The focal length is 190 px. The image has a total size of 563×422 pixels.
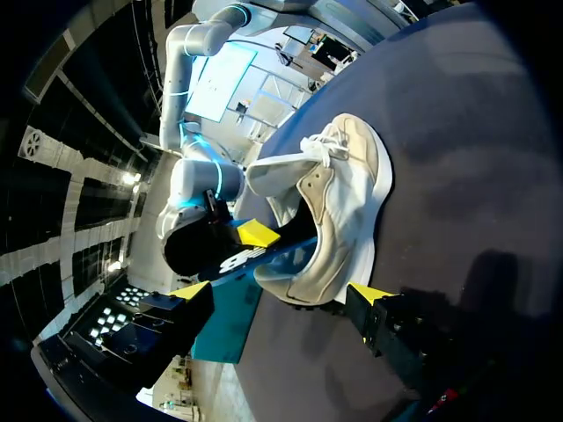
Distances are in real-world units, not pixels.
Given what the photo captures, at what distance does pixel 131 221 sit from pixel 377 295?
8253 millimetres

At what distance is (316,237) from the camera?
7.23 inches

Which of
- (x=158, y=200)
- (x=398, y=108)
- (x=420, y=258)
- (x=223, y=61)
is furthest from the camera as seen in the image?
(x=158, y=200)

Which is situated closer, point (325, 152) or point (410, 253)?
point (410, 253)

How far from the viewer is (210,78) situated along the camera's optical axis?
158.4cm

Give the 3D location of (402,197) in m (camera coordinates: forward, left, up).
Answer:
(0.182, -0.143, 0.021)

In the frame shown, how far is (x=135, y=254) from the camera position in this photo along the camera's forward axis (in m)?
5.868

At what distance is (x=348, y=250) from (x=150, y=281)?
27.949 ft

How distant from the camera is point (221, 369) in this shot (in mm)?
2735

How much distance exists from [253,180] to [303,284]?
0.394 feet

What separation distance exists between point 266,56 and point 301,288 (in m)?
3.713

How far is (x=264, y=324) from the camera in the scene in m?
0.374

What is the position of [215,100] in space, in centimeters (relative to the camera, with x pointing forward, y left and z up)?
(170.0, 71.1, 128.1)

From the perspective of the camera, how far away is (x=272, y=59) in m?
2.488

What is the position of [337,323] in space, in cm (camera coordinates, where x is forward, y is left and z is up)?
(20.6, -7.5, -14.1)

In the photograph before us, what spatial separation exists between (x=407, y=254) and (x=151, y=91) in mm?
7166

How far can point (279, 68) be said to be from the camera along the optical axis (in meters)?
2.703

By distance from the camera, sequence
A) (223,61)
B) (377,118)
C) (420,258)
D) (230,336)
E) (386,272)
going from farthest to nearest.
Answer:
(223,61) > (230,336) > (377,118) > (386,272) > (420,258)

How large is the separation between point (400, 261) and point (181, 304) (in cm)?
19.5

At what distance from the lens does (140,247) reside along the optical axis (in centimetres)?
595.5

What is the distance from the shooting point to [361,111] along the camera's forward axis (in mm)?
292

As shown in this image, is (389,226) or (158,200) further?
(158,200)
